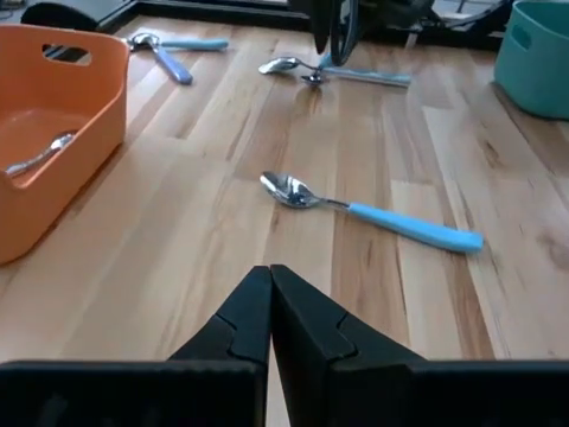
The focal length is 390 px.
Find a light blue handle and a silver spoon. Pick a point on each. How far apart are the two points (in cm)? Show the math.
Light blue handle: pixel (456, 241), depth: about 25.0 cm
Silver spoon: pixel (288, 190), depth: about 28.6 cm
Gap across the image: about 11.2 cm
Depth gap = 28.6 - 25.0 = 3.6 cm
Straight-line distance = sqrt(gap across the image^2 + depth gap^2) = sqrt(11.2^2 + 3.6^2) = 11.8 cm
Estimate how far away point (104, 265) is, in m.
0.239
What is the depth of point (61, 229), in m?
0.260
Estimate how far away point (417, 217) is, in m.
0.280
